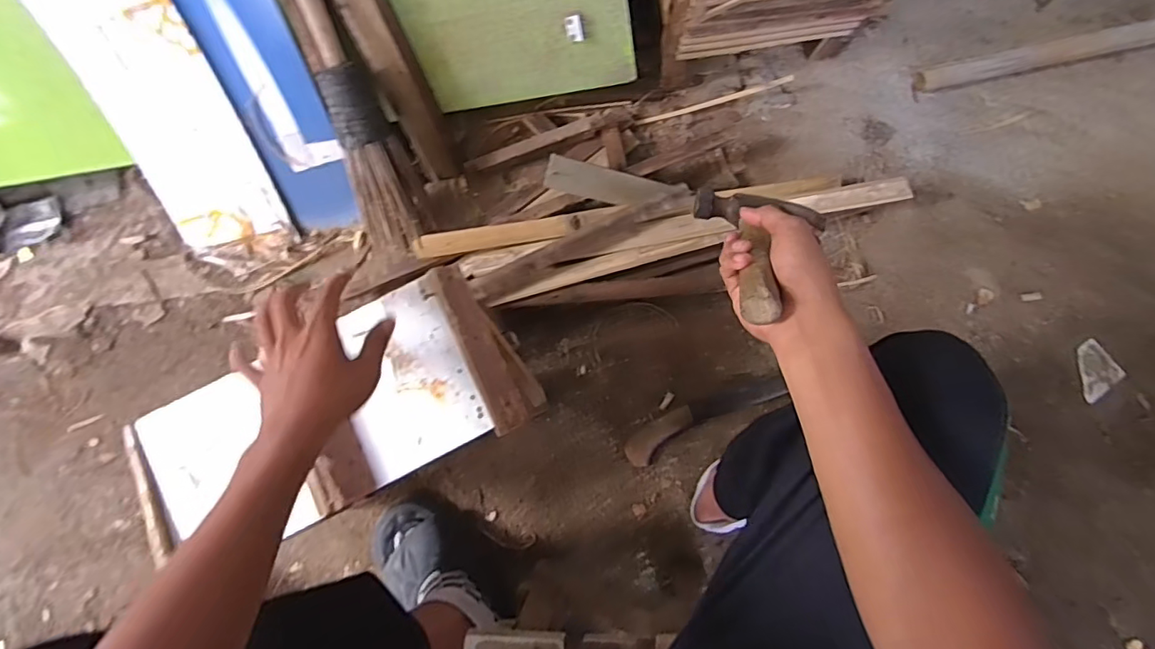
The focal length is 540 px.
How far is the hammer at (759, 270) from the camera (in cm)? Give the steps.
Edges: (758, 195), (758, 325)
Real span across the line of sight ≈ 11.2 cm
Span in pixels = 325 − 195 = 130 px
Distance from the camera = focal length × real span / span in pixels = 540 × 11.2 / 130 = 46.5 cm
